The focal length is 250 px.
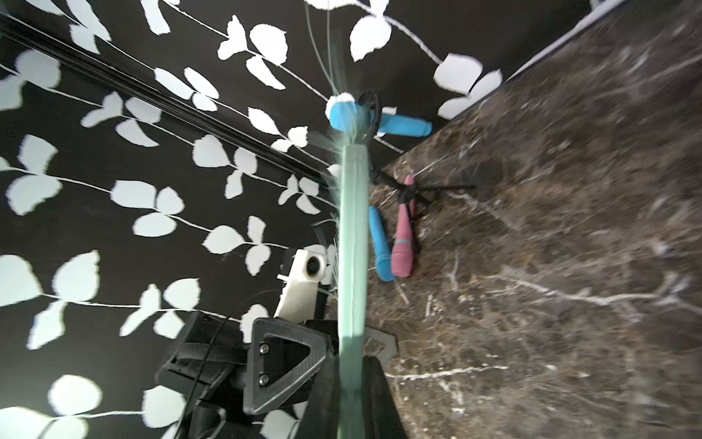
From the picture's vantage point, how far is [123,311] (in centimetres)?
57.3

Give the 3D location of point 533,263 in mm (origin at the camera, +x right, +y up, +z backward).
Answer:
(256, -48, -339)

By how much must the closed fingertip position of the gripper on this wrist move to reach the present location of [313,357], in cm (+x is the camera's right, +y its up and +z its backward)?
(-2.6, -3.8, -8.2)

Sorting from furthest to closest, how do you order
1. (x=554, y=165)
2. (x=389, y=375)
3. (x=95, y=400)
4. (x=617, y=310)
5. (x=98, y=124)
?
(x=98, y=124), (x=95, y=400), (x=389, y=375), (x=554, y=165), (x=617, y=310)

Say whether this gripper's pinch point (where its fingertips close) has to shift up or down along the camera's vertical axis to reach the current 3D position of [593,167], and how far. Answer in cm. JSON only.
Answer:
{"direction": "up", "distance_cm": 12.0}

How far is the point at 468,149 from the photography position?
1.635 feet

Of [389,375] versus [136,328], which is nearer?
[389,375]

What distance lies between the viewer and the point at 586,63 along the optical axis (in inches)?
14.22

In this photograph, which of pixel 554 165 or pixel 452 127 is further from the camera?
pixel 452 127

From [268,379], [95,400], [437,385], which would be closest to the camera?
[268,379]

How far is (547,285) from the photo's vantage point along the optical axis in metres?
0.317

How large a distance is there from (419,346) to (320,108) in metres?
0.564

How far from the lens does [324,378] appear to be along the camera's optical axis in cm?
7.6

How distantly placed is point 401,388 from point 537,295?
280 mm

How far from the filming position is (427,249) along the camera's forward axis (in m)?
0.510

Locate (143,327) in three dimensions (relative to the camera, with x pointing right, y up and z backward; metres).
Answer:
(-0.490, -0.228, -0.587)

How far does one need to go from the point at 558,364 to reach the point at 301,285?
31.0 centimetres

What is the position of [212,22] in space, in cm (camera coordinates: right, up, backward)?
(-27.0, 37.8, -48.9)

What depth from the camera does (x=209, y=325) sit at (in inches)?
10.54

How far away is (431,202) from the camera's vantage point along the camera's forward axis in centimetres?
51.3

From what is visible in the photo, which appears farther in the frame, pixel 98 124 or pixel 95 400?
pixel 98 124

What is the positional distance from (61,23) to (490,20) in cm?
89.5

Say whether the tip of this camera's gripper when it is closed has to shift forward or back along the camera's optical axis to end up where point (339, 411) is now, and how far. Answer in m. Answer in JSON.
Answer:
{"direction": "back", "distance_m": 0.025}

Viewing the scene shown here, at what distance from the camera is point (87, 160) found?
1.937ft

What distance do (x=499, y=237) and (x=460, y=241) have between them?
7.0 cm

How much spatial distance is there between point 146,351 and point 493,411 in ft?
2.365

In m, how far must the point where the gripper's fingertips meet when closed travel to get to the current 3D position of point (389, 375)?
0.464
